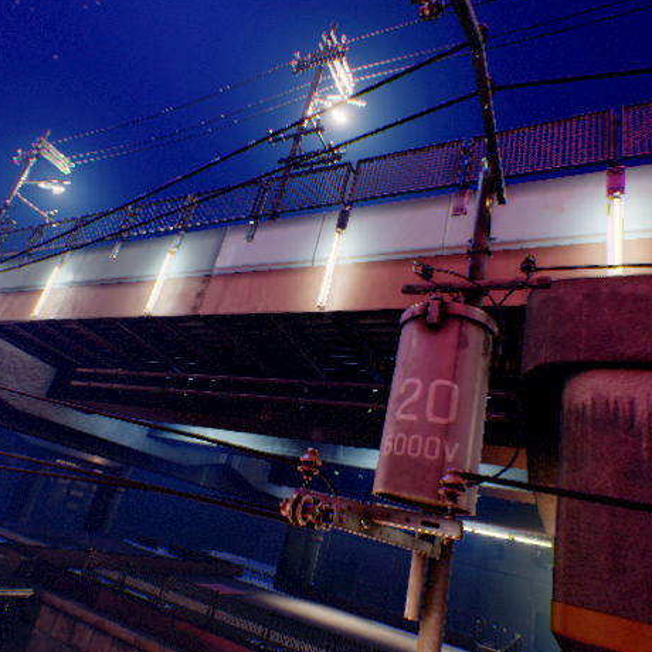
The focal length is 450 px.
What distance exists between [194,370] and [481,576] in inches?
1602

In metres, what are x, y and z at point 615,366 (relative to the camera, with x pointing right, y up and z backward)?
(3.63, -0.52, -5.69)

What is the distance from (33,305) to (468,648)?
1314 inches

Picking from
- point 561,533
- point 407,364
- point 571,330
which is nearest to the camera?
point 407,364

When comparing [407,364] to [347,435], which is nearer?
[407,364]

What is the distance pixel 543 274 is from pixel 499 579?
4281 cm

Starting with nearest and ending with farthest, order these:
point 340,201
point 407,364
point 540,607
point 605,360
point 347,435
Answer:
point 407,364, point 605,360, point 340,201, point 347,435, point 540,607

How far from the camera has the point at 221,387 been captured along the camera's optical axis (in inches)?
554

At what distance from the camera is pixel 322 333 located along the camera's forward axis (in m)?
10.7

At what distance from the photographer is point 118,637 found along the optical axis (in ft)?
55.1

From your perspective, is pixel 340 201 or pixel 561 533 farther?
pixel 340 201

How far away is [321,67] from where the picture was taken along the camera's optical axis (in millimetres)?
14706

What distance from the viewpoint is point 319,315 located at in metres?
9.42

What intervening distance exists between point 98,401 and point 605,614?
16.3m

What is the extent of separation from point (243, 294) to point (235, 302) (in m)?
0.25

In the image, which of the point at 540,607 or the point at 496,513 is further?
the point at 540,607

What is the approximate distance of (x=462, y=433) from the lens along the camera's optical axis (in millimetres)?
3379

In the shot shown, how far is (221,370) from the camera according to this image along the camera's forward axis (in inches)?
543

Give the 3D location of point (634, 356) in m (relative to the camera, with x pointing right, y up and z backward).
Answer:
(3.80, -0.39, -5.61)

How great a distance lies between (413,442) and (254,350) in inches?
376

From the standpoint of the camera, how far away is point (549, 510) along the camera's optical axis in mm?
11047

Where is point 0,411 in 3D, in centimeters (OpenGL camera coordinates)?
(-1286, -342, -1760)

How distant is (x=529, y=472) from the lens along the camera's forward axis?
824 cm
